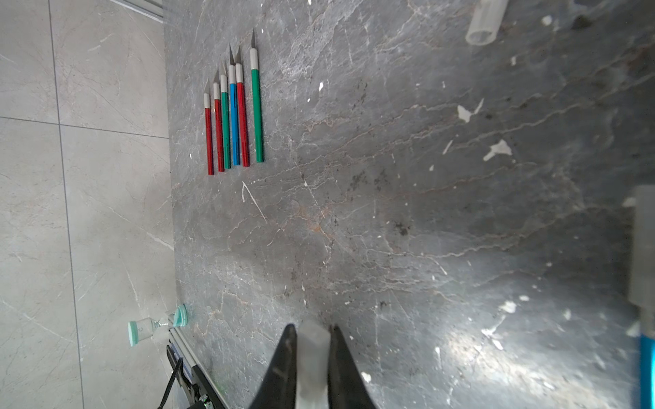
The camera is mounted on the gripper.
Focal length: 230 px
- camera-nearest of the cap at 483,21 and the point at 70,36: the cap at 483,21
- the point at 101,274 distance to camera: 52.6 cm
- measured distance the point at 342,248 to the cap at 483,21: 15.1 cm
- line length the point at 470,372 to the point at 70,36: 79.3 cm
- the point at 202,265 distance to camera: 41.5 cm
- the point at 342,248 camera range: 18.6 cm
- which farther the point at 282,126 or the point at 470,372: the point at 282,126
